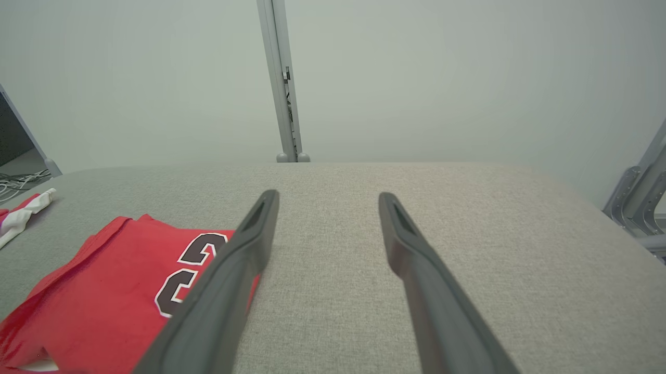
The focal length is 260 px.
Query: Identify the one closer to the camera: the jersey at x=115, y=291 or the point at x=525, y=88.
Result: jersey at x=115, y=291
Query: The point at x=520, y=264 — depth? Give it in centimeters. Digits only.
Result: 26.6
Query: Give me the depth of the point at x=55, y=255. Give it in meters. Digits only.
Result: 0.311
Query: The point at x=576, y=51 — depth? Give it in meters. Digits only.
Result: 0.572
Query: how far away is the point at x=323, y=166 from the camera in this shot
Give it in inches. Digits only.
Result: 19.0
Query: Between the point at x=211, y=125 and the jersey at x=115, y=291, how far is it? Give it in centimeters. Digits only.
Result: 65.9
